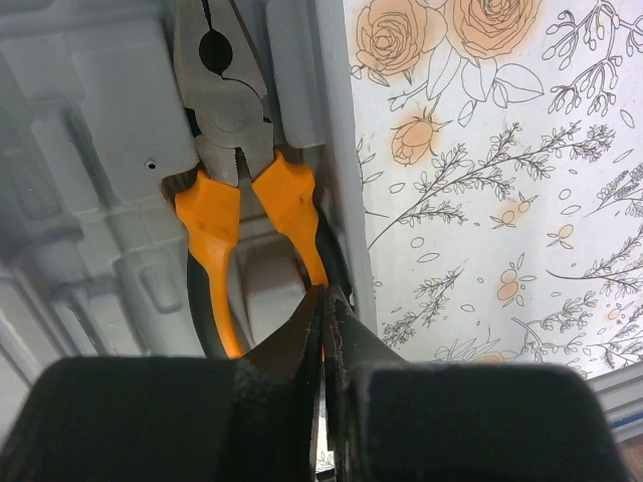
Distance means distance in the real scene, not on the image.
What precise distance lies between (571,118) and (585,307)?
0.413ft

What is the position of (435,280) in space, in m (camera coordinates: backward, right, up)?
(-0.195, 0.055, -0.017)

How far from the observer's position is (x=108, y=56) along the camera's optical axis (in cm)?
10.5

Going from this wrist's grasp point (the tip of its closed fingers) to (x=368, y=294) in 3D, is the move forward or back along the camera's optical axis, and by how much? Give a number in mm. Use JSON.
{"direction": "forward", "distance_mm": 24}

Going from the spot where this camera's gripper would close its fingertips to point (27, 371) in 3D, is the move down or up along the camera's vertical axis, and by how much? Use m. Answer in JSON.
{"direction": "down", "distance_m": 0.026}

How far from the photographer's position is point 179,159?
4.63 inches

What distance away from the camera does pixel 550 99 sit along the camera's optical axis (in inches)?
6.50

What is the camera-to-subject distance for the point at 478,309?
0.213m

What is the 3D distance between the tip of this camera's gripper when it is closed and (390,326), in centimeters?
6.7

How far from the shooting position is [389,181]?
16.3 cm

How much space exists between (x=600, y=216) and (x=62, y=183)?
24.0 cm

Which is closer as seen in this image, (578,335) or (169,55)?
(169,55)

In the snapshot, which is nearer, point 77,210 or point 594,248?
point 77,210

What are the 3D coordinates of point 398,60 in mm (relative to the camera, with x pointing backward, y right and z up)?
(-141, 26, 67)

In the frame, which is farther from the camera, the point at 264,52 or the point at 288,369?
the point at 264,52

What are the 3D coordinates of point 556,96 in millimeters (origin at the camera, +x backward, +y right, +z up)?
(-165, 98, 63)

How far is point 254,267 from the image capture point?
152 millimetres

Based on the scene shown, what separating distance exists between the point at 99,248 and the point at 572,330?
0.866ft

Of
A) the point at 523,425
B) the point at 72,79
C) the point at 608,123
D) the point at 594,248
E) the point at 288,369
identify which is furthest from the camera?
the point at 594,248

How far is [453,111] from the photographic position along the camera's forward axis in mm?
156

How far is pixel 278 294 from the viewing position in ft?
0.494

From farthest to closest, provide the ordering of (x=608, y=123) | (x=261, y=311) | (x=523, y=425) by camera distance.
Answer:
(x=608, y=123)
(x=261, y=311)
(x=523, y=425)

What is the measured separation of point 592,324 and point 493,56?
19.1 centimetres

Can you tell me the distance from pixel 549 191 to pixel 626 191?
5.0 centimetres

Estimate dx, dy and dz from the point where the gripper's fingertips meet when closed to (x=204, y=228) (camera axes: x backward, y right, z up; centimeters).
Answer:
(2.5, -3.7, 2.4)

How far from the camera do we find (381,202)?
0.546ft

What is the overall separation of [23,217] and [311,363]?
10.5 centimetres
